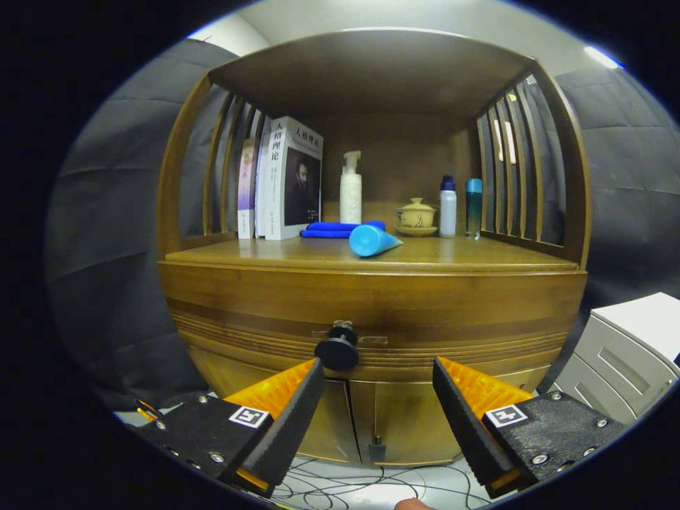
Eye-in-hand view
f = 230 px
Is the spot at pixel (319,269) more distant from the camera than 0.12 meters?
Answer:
yes
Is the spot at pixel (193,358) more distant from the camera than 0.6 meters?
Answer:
no
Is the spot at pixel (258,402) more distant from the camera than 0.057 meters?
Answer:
yes
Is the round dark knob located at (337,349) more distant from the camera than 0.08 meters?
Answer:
yes
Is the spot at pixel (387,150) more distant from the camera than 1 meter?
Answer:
no
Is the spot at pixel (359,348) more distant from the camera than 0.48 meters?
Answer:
no
